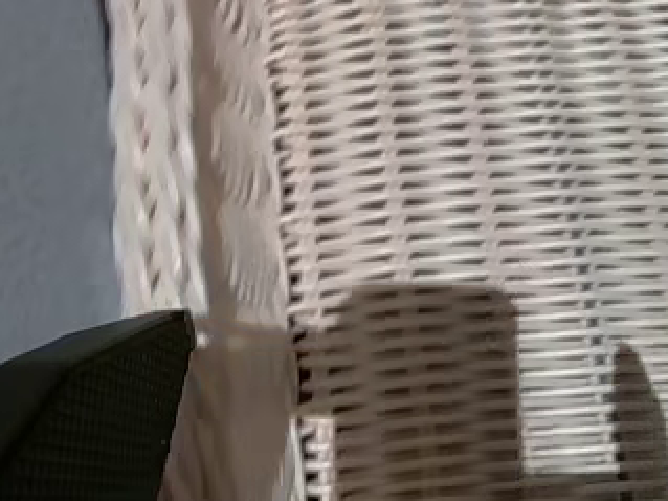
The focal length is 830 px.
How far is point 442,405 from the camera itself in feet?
0.72

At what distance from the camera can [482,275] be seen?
22.6 cm

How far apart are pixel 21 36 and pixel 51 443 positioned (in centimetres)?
63.3

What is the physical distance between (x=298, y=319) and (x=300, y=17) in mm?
86

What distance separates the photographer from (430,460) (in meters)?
0.22

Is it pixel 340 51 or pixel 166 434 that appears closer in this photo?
pixel 166 434

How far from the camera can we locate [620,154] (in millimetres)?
236

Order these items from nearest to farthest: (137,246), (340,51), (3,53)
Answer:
(137,246)
(340,51)
(3,53)

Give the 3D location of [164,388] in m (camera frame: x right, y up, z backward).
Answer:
(-0.021, -0.017, -0.107)

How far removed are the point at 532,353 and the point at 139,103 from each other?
12.0 centimetres

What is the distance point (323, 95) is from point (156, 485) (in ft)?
0.48

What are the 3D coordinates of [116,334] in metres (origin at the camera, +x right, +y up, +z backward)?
(-0.025, -0.010, -0.099)

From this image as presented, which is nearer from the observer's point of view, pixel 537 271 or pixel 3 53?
pixel 537 271

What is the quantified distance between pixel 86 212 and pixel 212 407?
0.48 metres

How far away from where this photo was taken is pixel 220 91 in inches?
7.71

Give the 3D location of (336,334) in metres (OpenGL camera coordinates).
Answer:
(0.001, -0.023, -0.225)

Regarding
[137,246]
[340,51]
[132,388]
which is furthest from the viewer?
[340,51]

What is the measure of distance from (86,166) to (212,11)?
0.45 m

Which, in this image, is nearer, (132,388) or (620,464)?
(132,388)

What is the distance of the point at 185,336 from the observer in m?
0.11

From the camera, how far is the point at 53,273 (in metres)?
0.61

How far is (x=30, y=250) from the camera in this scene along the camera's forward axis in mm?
612

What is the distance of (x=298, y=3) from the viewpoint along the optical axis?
23.9 centimetres
